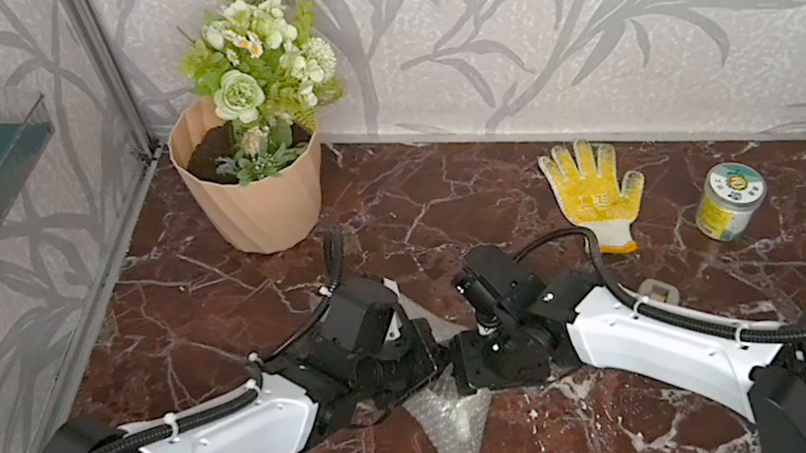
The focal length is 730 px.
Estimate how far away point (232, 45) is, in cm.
88.9
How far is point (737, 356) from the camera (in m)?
0.529
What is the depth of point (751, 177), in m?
1.068
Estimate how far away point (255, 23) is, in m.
0.928
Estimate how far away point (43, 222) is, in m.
0.998
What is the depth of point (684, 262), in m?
1.076
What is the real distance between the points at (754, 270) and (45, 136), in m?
0.935
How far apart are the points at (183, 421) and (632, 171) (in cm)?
83.6
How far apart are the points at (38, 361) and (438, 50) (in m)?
0.716
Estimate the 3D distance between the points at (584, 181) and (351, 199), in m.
0.372
